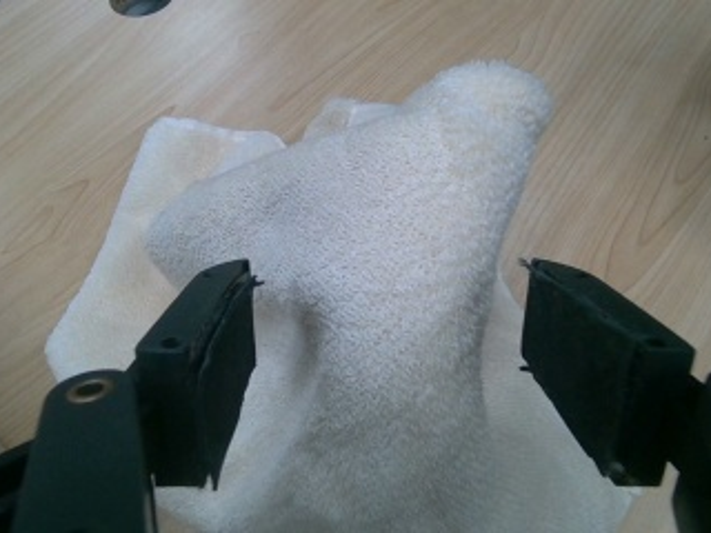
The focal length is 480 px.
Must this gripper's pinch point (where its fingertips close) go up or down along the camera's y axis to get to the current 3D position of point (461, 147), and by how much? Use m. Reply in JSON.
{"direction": "up", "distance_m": 0.031}

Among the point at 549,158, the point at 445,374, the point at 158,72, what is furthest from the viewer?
the point at 158,72

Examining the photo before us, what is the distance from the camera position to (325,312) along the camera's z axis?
0.093 meters

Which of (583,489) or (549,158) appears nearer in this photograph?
(583,489)

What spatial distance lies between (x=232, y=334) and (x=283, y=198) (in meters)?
0.044

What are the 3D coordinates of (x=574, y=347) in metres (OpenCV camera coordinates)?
(0.039, 0.014, 0.086)

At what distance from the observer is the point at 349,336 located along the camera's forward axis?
0.297 ft

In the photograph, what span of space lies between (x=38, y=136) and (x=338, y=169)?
0.282m

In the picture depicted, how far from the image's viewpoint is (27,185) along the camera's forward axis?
0.282 meters

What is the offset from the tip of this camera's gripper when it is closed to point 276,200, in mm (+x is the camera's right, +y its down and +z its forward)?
(-26, -24, 6)

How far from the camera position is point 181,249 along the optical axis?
14.4 cm

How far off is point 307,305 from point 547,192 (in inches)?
8.75

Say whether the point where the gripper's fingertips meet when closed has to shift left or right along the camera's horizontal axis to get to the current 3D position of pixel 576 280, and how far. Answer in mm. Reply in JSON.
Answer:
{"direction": "right", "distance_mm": 36}

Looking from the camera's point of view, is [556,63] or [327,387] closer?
[327,387]

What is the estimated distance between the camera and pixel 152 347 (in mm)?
68

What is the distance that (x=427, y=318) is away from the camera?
0.290 feet

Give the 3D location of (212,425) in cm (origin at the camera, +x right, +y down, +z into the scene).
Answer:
(-2.2, 2.5, 7.4)

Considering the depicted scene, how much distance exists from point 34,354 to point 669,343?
0.884 ft

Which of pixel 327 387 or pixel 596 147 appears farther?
pixel 596 147

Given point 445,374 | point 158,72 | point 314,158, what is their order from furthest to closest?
point 158,72 > point 314,158 > point 445,374

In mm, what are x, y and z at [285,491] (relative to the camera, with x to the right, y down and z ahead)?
(-15, 49, 103)

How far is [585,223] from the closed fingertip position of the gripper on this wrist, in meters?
0.199

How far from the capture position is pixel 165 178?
0.267 meters

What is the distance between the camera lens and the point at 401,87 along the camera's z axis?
0.312 metres

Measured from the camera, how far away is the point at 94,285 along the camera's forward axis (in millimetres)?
246

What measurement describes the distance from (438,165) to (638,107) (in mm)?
275
